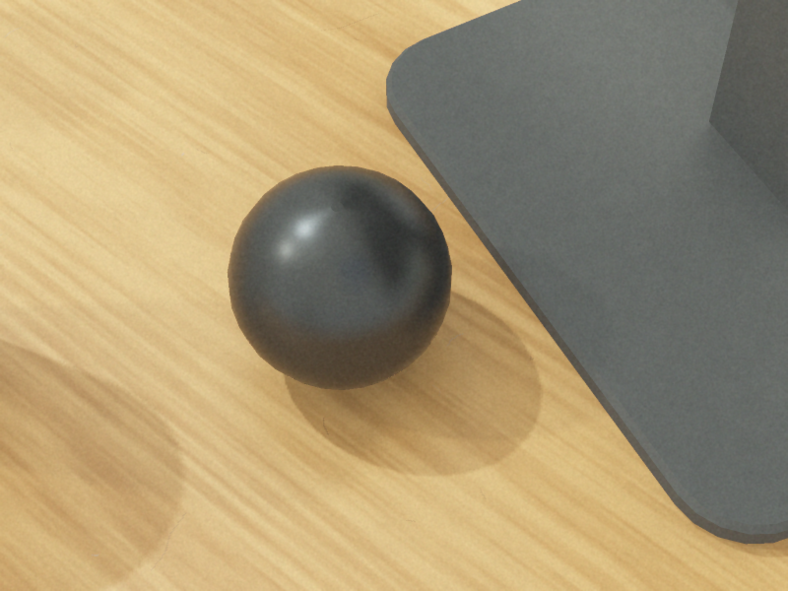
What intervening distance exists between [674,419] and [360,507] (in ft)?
0.318

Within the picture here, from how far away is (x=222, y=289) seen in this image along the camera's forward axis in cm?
51.7

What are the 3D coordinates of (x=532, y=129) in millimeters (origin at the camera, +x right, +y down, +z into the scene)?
(47, -56, 543)

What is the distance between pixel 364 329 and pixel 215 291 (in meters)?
0.084

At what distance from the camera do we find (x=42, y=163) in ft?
1.796

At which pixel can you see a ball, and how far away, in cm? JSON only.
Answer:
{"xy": [340, 277], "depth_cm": 44.5}

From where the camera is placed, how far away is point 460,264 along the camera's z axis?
522mm

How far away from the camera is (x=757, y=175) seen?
531mm

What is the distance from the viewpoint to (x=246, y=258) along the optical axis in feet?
1.501

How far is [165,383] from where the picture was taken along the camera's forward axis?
49.6cm

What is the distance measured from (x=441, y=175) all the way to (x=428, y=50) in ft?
0.182

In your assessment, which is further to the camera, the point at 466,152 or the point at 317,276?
the point at 466,152

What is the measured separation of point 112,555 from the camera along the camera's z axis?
46.2cm

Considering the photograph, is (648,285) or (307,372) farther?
(648,285)

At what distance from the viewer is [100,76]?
0.571 m

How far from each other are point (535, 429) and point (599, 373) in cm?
2.6

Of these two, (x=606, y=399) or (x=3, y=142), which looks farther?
(x=3, y=142)

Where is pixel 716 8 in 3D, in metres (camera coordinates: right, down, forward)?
(0.116, -0.103, 0.577)
